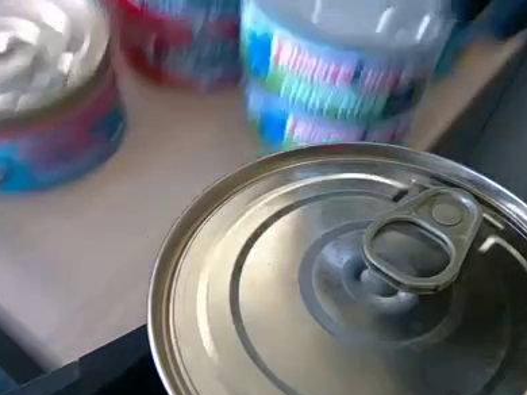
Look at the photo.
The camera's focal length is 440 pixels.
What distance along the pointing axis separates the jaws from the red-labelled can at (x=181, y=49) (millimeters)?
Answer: ~108 mm
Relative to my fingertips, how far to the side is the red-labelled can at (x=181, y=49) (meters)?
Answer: left 0.072 m
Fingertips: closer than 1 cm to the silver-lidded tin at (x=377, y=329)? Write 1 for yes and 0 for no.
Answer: 0
